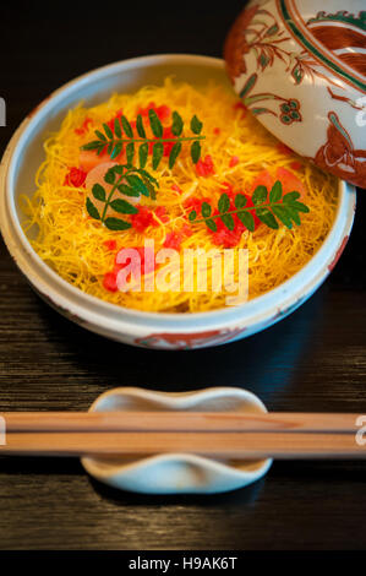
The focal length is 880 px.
Calculate the distance from the food in bowl seen at (173, 195) to the chopstick rest seen at (176, 463). Use a full sentence.
=> The straight-line distance between the food in bowl seen at (173, 195) and the chopstick rest seen at (176, 463) is 10.6 centimetres.
Does the food in bowl seen at (173, 195) or the chopstick rest seen at (176, 463) sit farther from the camera? Use a full sentence.
=> In this photo, of the food in bowl seen at (173, 195) and the chopstick rest seen at (176, 463), the more distant one is the food in bowl.
From where this photo was taken, how far away is the green herb sprig seen at (145, 141)? Use a full sentence.
=> The camera's distance to the green herb sprig seen at (145, 141) comes out to 33.9 centimetres.
